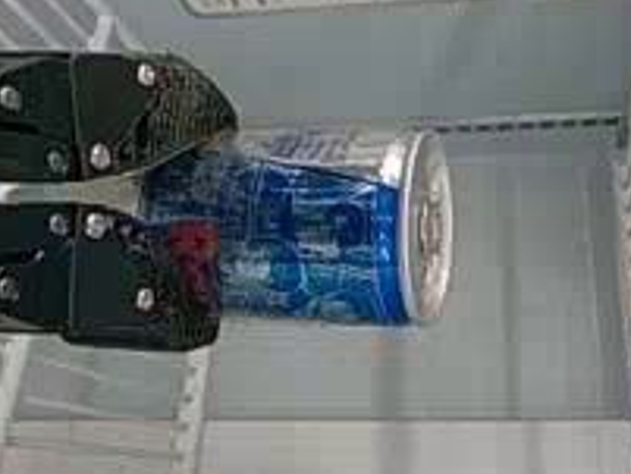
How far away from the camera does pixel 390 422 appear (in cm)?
42.1

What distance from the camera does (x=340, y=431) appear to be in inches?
16.84

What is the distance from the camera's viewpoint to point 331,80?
422 millimetres

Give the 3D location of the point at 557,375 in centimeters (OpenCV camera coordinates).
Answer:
(15.2, 8.8, 41.7)

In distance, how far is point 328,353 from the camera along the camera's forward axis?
0.47 metres

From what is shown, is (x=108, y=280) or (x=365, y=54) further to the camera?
(x=365, y=54)

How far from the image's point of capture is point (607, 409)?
0.40m

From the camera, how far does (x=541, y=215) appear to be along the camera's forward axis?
455mm

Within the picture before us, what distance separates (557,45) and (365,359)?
234 millimetres

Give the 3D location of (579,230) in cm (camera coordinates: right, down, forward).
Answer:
(17.9, -0.3, 44.3)

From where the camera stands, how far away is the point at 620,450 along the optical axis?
37.2 cm

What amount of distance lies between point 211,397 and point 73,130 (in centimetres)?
35.3

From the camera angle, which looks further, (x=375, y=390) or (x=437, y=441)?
(x=375, y=390)

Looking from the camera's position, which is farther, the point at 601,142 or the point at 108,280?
the point at 601,142

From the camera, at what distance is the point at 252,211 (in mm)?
177

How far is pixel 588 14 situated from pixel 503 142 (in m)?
0.14

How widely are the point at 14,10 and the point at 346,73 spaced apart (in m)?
0.18
